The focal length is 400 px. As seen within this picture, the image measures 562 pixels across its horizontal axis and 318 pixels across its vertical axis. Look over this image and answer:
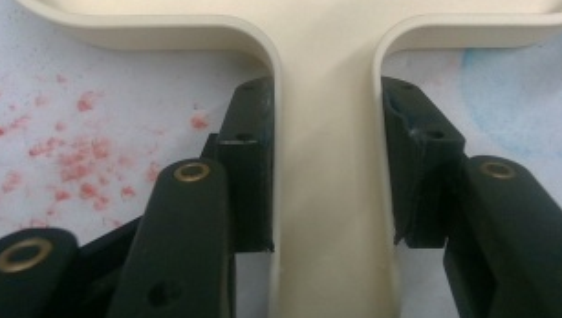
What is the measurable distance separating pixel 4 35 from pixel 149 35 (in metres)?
0.057

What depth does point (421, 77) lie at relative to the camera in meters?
0.111

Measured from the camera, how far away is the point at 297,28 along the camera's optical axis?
105 millimetres

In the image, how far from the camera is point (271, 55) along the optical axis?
8.9cm

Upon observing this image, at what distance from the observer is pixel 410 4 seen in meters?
0.105

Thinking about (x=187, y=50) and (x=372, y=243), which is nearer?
(x=372, y=243)

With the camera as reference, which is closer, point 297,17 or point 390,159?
point 390,159

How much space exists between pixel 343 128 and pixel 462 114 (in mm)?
38

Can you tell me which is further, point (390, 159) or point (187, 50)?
point (187, 50)

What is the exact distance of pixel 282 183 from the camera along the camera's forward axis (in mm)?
96

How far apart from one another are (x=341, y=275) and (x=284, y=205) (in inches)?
0.81

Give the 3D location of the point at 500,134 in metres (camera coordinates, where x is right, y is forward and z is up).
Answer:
(0.062, 0.108, 0.007)

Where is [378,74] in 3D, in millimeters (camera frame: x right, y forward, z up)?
(22, 90, 20)

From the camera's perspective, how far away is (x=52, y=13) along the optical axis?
9.0cm

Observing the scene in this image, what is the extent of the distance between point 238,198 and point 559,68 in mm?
104

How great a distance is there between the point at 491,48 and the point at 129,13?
10.4 centimetres

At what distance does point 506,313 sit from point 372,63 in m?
0.059

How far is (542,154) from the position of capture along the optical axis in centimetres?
10.7

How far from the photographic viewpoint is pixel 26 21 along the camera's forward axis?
12.1 cm

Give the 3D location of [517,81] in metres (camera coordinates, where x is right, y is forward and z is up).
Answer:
(0.069, 0.111, 0.023)

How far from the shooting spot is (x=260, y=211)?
73 mm
